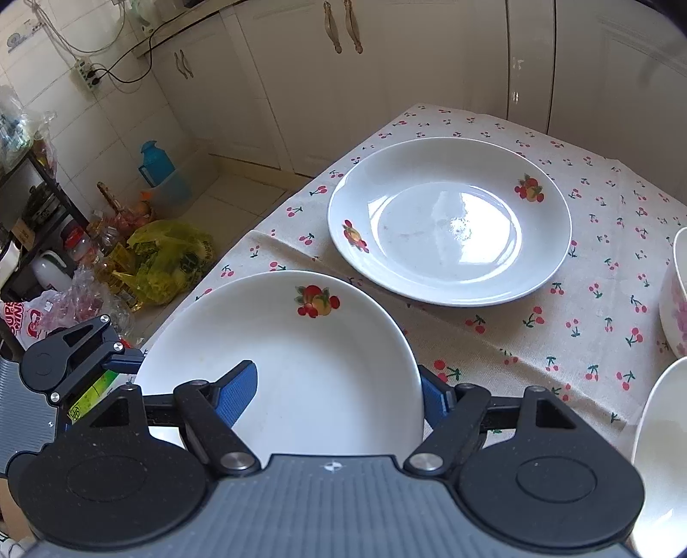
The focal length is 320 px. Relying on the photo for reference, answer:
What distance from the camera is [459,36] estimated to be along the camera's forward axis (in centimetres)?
40.6

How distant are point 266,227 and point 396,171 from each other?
12.6cm

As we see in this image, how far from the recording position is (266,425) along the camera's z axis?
153mm

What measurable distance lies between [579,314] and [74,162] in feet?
5.769

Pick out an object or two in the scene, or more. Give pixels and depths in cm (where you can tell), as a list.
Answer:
- matching plate (451, 219): 23.4 cm
- white bowl (676, 292)
- brown-stained plate (661, 451)

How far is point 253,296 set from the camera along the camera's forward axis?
0.180 m

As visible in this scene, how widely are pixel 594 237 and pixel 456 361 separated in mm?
164

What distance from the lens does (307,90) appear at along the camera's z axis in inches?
29.75

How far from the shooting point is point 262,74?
79.4 centimetres

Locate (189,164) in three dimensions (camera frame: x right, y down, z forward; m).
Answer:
(-0.673, -0.616, 1.316)

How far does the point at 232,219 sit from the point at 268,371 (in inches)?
46.37

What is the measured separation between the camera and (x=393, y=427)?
0.121 meters

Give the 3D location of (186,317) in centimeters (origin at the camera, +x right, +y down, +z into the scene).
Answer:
(-8.7, 1.4, 17.8)

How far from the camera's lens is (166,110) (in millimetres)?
1285

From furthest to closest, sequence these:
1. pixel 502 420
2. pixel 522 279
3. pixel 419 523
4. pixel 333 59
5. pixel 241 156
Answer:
pixel 241 156
pixel 333 59
pixel 522 279
pixel 502 420
pixel 419 523

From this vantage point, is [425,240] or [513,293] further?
[425,240]

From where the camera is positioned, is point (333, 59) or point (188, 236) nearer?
point (333, 59)

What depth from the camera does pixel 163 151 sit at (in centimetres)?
123.1
